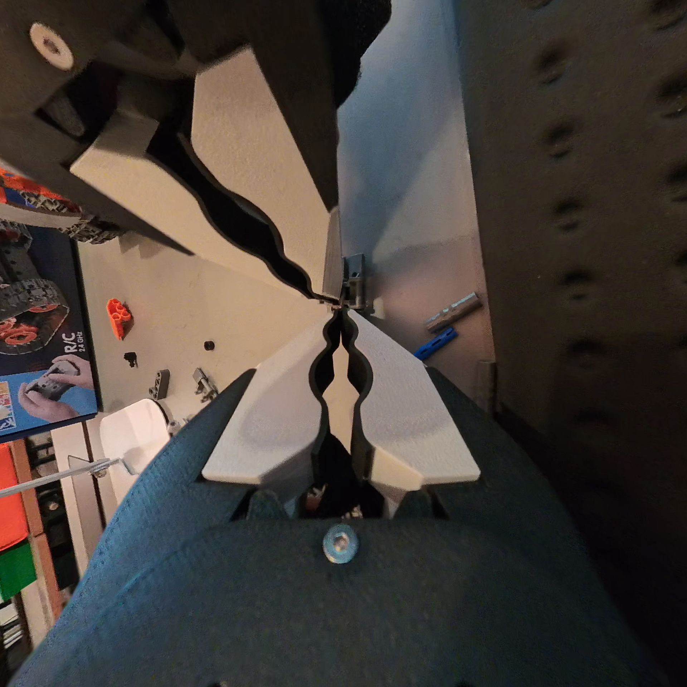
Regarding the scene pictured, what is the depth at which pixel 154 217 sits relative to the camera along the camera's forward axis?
0.302 ft

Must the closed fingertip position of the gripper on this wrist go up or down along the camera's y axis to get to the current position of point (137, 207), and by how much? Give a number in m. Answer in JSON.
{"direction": "up", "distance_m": 0.026}

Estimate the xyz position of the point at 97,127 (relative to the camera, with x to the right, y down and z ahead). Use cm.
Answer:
(-6.2, -5.5, 7.3)

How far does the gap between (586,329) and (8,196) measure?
12.80 inches

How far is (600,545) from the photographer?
0.303ft

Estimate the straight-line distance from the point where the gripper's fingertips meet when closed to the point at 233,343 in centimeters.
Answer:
10.0

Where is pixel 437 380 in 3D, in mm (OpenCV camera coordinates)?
(29, 12, 90)

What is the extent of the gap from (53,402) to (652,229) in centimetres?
47.6

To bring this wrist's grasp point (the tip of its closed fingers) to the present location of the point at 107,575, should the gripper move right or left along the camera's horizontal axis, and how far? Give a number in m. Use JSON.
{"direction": "left", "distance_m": 0.040}

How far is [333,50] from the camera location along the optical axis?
0.072m

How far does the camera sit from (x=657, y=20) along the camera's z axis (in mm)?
74

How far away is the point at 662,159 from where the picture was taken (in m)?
0.076

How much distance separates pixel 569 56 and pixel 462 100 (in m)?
0.041

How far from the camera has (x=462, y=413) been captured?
0.079m

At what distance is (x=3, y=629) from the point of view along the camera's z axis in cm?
262.0

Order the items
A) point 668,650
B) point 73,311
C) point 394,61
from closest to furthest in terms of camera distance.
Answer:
point 668,650 → point 394,61 → point 73,311

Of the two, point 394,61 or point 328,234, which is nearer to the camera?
point 328,234

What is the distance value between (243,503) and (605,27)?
152 mm

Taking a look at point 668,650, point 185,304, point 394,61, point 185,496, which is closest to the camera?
point 185,496

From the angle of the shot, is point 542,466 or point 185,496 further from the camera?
point 542,466

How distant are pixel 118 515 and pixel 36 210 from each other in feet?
0.795

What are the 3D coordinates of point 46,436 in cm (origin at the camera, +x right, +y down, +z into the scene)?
(-277.9, 86.8, 269.5)

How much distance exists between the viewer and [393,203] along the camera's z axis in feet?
0.447

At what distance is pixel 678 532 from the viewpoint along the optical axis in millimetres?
82

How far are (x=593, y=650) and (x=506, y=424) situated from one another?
0.080 m

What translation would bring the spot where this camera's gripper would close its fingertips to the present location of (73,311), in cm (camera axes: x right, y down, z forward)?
(-30.9, -2.1, 17.8)

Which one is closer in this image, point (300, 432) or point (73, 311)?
point (300, 432)
